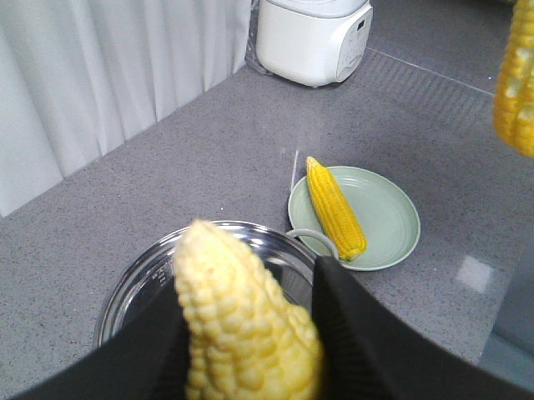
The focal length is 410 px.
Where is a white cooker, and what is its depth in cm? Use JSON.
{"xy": [313, 37], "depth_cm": 78.8}
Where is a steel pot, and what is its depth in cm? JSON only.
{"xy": [125, 292], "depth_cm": 41.1}
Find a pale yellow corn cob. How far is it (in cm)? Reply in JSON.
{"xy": [243, 317], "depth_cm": 8.9}
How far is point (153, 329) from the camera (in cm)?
8.0
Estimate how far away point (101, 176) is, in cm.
68.6
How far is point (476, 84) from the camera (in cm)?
93.3
